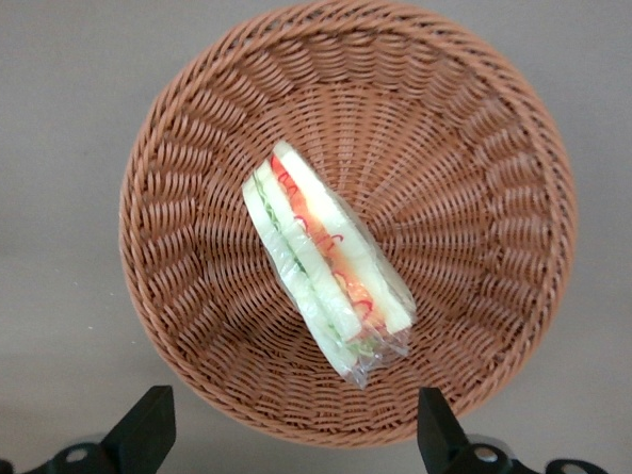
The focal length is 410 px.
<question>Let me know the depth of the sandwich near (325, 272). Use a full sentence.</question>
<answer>In this image, the depth of the sandwich near (325, 272) is roughly 222 mm.</answer>
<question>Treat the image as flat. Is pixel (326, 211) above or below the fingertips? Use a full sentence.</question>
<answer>In the image, pixel (326, 211) is above the fingertips.</answer>
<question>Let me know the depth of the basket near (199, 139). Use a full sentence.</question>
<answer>In this image, the depth of the basket near (199, 139) is roughly 276 mm.</answer>
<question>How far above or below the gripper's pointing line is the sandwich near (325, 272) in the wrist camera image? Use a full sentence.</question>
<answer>On the wrist cam picture, the sandwich near (325, 272) is away from where the fingers aim, vertically, by 36 mm up.</answer>
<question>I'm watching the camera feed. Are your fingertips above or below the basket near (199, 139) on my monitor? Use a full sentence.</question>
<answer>In the camera image, the fingertips are below the basket near (199, 139).</answer>
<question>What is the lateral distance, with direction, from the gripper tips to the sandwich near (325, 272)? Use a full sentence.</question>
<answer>The left/right gap between the gripper fingers and the sandwich near (325, 272) measures 10 mm to the right.</answer>
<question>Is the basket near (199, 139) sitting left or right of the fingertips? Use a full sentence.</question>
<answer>In this image, the basket near (199, 139) sits on the gripper's left.</answer>
